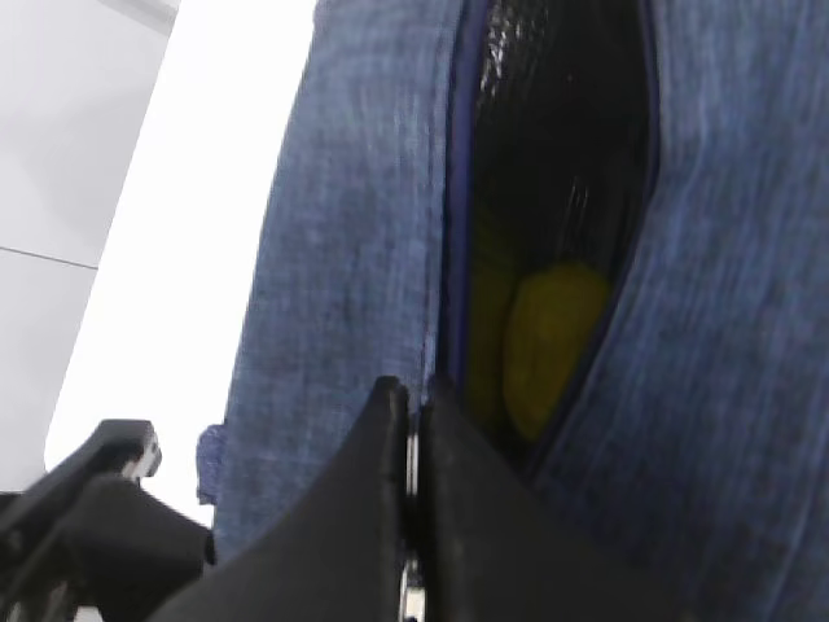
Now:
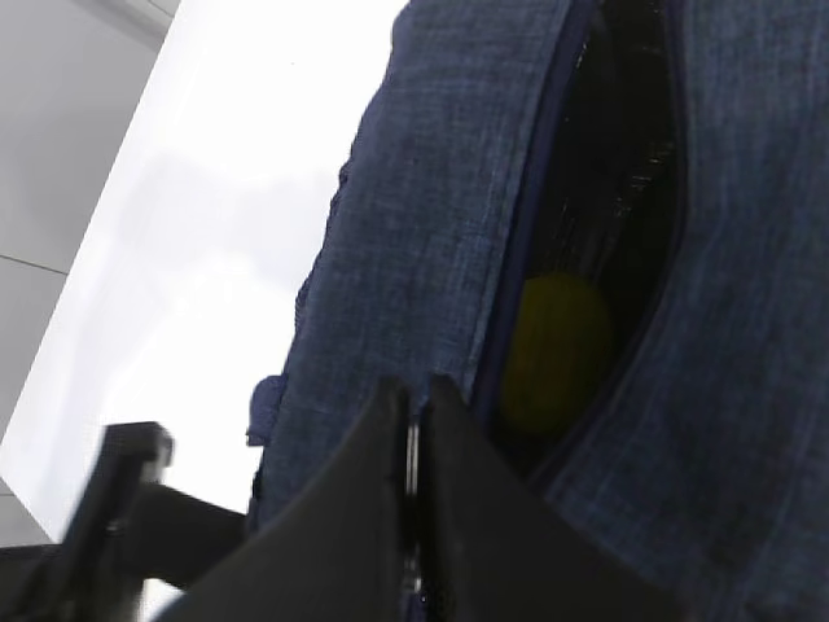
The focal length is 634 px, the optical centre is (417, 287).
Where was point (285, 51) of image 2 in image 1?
[287, 19]
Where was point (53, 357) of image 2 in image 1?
[87, 351]
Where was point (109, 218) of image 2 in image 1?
[130, 209]
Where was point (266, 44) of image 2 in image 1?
[267, 15]
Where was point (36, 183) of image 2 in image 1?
[58, 179]
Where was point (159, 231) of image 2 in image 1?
[177, 219]
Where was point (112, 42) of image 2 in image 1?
[121, 30]
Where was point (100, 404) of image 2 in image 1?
[131, 397]
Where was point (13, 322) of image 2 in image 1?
[48, 319]
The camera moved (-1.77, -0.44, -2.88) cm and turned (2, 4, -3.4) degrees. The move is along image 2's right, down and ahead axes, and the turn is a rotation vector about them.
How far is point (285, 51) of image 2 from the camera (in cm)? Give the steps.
Match in image 1: (287, 19)
Lens distortion: small
Without the rotation = (287, 19) rotated by (-2, -4, 3.4) degrees = (258, 32)
Disparity in x = 258 - 285 = -27 px
Pixels from centre = 258 - 417 = -159 px
Depth = (focal length × move right - pixels from centre × move ahead) / disparity = (634 × (-1.77) - (-159) × (-2.88)) / (-27) = (-1122.18 - 457.92) / (-27) = -1580.1 / (-27) = 58.5 cm
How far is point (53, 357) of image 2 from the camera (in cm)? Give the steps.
Match in image 1: (87, 351)
Lens distortion: small
Without the rotation = (87, 351) rotated by (-2, -4, 3.4) degrees = (23, 355)
Disparity in x = 23 - 53 = -30 px
Pixels from centre = 23 - 417 = -394 px
Depth = (focal length × move right - pixels from centre × move ahead) / disparity = (634 × (-1.77) - (-394) × (-2.88)) / (-30) = (-1122.18 - 1134.72) / (-30) = -2256.9 / (-30) = 75.2 cm
